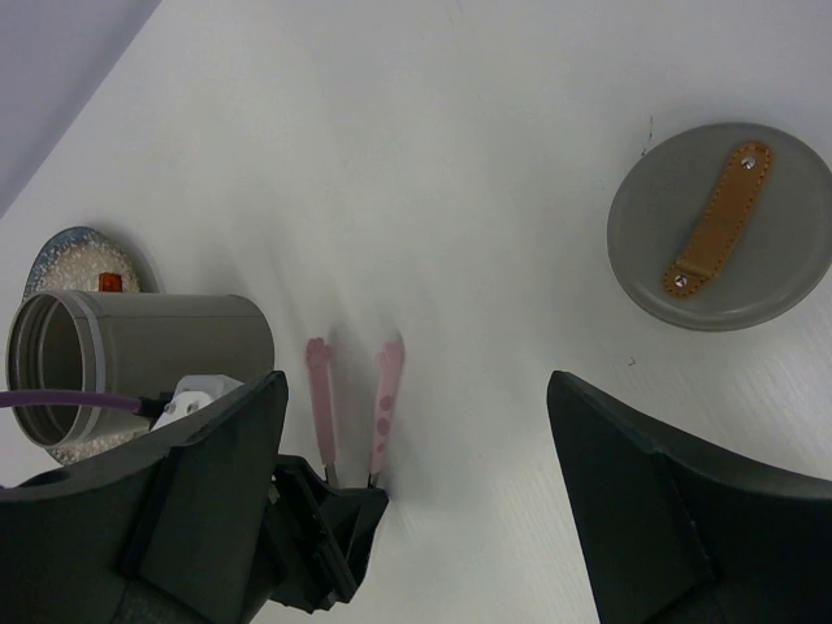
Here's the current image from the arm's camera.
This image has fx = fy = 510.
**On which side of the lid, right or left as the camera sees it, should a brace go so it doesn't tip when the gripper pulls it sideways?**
left

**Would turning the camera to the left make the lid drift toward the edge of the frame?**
yes

